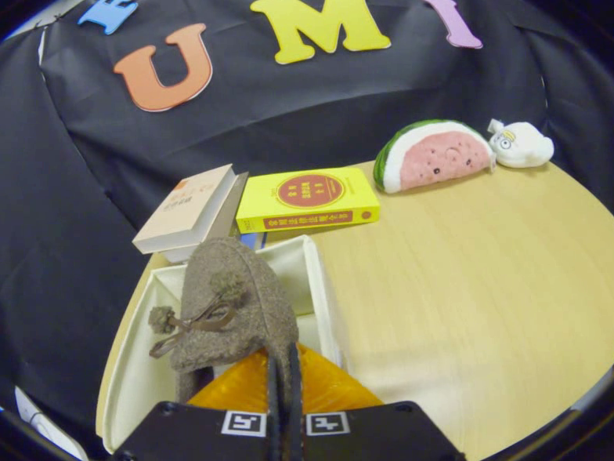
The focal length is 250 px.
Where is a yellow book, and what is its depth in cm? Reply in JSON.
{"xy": [308, 200], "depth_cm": 46.6}
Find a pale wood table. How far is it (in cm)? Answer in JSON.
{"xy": [475, 301], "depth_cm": 25.3}
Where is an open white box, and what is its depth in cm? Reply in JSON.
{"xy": [137, 372], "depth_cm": 17.4}
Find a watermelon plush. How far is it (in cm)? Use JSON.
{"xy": [433, 156], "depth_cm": 43.0}
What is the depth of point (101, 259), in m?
0.722
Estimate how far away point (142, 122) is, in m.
0.630
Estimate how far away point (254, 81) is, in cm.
58.4
